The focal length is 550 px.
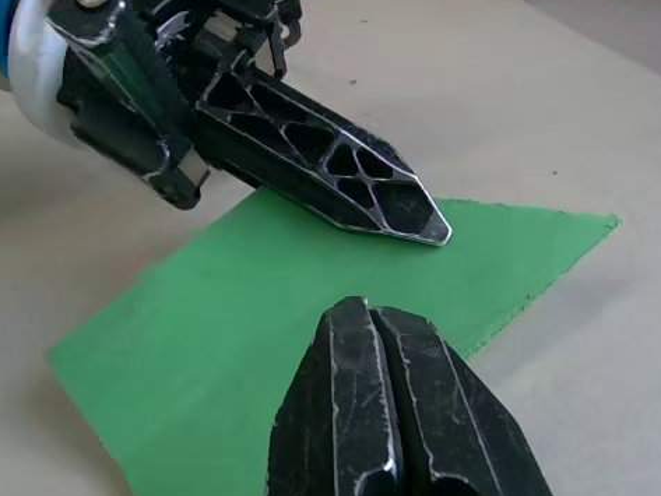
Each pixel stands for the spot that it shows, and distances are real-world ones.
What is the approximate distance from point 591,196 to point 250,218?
12.8 cm

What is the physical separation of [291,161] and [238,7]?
0.045 metres

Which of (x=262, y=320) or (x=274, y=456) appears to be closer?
(x=274, y=456)

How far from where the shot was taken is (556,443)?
5.51 inches

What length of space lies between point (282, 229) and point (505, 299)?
66mm

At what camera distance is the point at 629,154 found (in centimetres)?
22.4

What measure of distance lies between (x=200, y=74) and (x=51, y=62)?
40 millimetres

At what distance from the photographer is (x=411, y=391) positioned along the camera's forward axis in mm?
67

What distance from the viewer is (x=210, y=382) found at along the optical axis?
13.6 cm

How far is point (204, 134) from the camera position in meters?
0.152

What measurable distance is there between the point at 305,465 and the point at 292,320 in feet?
0.276

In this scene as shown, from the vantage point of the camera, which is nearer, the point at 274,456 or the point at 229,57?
the point at 274,456

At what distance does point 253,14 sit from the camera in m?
0.152

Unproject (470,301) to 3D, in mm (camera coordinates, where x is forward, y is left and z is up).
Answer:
(139, -36, -14)

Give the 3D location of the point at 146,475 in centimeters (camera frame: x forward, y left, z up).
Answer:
(13.0, 4.4, -5.5)

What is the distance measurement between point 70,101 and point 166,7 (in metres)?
0.039

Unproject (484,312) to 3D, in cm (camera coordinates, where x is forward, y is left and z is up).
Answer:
(13.4, -3.8, -1.6)

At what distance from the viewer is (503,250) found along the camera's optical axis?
0.483 ft

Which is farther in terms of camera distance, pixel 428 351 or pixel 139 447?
pixel 139 447

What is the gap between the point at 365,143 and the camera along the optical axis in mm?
149

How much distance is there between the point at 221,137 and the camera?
151 mm
